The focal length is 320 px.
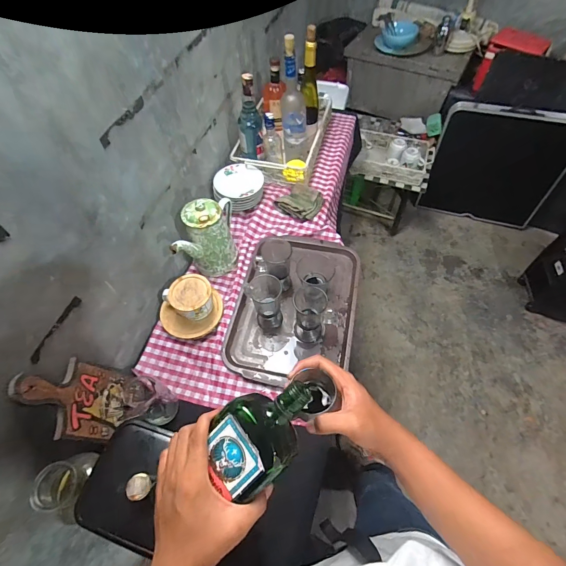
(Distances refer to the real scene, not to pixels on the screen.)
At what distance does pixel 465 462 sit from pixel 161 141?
1.492 metres

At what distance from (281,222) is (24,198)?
653 mm

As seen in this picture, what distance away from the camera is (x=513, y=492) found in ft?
4.048

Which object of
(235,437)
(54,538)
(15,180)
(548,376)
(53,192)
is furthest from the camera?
(548,376)

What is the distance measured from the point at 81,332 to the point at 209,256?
13.99 inches

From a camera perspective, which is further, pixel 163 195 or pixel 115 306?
pixel 163 195

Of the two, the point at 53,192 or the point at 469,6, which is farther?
the point at 469,6

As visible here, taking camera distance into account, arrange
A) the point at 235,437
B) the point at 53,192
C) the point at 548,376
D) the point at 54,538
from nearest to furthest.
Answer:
the point at 235,437 → the point at 53,192 → the point at 54,538 → the point at 548,376

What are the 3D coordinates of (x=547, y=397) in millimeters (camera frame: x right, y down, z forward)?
(1175, 507, 1436)

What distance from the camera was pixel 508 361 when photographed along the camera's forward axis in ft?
4.978

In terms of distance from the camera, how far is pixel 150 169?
72.8 centimetres

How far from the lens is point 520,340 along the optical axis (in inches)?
63.10

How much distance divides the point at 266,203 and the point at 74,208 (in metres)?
0.578

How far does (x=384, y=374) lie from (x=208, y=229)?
3.681 feet

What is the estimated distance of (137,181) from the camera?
0.696 metres

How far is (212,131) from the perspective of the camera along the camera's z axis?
3.185 feet

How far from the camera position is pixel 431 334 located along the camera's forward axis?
161.8 centimetres

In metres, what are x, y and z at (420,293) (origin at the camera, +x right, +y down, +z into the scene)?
(0.752, 0.059, 1.767)

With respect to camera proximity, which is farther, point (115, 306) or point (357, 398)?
point (115, 306)

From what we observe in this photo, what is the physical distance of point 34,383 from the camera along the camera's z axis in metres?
0.521

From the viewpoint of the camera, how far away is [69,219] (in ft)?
1.783

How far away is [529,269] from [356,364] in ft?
3.464

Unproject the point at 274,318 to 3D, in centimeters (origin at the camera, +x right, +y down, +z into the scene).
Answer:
(-2.3, 9.5, 85.4)
